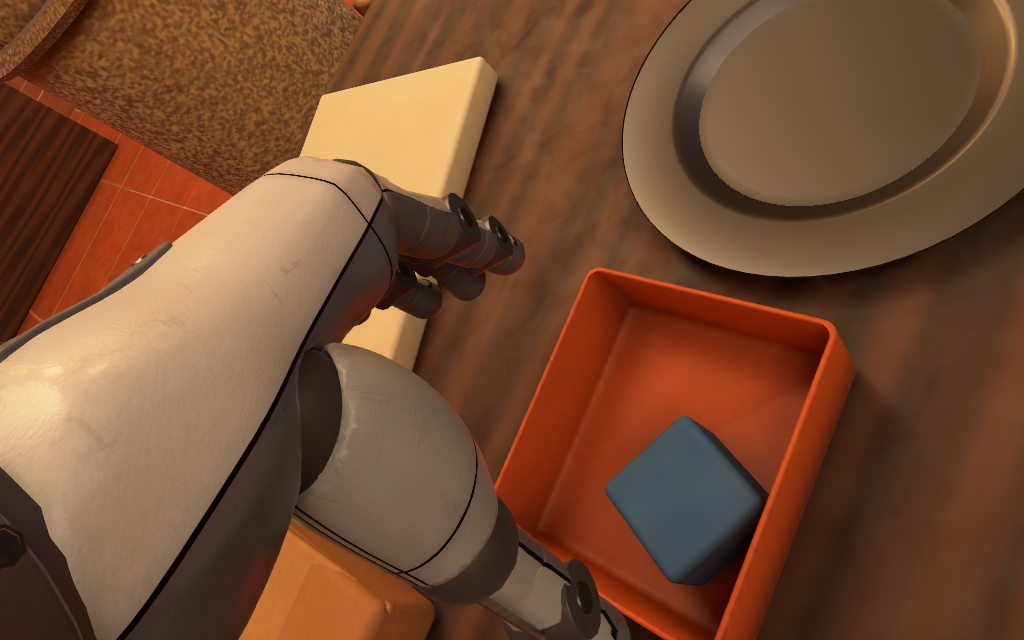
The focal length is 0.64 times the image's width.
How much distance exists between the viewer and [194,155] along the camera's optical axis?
1.141 m

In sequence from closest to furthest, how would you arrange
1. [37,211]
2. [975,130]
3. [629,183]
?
1. [975,130]
2. [629,183]
3. [37,211]

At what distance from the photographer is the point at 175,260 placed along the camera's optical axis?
9.8 cm

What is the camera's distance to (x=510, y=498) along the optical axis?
0.380 meters

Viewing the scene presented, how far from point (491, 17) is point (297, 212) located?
58.0 cm

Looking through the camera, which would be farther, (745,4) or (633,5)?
(633,5)

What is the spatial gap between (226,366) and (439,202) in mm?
101

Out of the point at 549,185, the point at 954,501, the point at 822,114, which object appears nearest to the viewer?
the point at 954,501

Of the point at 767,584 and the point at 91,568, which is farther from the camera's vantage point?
the point at 767,584

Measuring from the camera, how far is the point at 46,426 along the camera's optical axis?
0.068 meters

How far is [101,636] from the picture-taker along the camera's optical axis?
63mm

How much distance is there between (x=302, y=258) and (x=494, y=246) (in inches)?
3.88

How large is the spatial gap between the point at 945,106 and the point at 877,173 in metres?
0.048

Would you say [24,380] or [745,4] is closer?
[24,380]

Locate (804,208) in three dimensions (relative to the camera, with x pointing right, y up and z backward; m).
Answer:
(0.168, 0.064, -0.381)

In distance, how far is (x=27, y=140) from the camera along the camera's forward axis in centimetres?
305.3

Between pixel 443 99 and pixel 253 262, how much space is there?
508 millimetres

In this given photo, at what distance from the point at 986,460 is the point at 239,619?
33.1 centimetres

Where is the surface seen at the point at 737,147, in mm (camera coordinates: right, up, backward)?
(144, 110, -422)

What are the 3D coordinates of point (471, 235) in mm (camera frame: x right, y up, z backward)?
(-11, 23, -180)

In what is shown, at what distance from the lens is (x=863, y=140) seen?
37.8cm

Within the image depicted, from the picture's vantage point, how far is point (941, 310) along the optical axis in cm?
33.0

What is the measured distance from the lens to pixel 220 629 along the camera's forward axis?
0.078m
